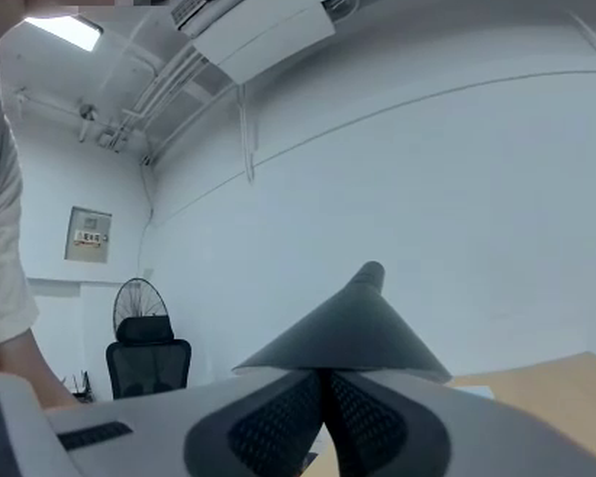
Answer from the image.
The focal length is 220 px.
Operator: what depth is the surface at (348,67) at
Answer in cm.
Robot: 130.3 cm or so.
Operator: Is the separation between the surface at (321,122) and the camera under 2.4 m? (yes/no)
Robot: yes
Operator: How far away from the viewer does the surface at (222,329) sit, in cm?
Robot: Somewhere near 148.9 cm.
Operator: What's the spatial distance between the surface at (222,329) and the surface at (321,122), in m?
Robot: About 1.566 m apart.
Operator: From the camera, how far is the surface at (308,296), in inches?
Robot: I'd estimate 45.3 in.
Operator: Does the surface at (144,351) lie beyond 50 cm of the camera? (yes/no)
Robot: yes
